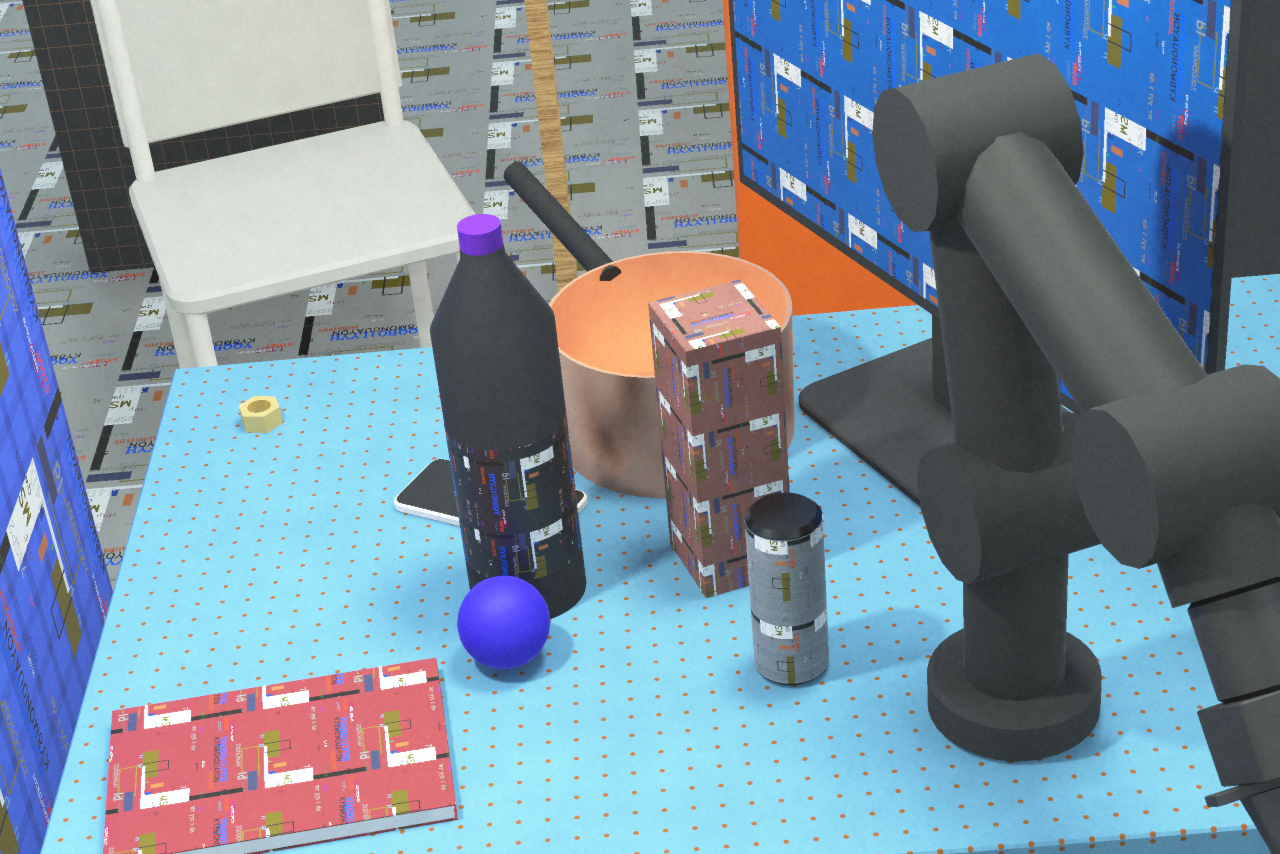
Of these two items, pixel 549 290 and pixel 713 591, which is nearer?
pixel 713 591

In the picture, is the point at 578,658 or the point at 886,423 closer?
the point at 578,658

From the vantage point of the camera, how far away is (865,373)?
1872 millimetres

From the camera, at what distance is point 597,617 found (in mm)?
1638

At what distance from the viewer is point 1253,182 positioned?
2.96 metres

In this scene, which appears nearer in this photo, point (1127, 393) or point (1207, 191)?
point (1127, 393)

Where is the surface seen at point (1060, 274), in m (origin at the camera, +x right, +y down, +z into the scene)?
(0.235, -0.085, 1.239)

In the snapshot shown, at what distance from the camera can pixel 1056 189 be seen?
50.08 inches

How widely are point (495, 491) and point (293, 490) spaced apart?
29.9 centimetres

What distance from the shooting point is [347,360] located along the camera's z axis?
1.98 m

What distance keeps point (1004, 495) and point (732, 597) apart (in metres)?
0.33

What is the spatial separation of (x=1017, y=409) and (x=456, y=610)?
49.6 centimetres

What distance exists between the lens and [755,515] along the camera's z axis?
149.9 cm

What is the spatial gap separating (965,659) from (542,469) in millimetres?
326

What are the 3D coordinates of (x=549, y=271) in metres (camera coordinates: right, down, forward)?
(-0.159, -0.273, 3.885)

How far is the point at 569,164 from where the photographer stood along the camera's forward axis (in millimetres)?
4232

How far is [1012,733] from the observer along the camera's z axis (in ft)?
4.77
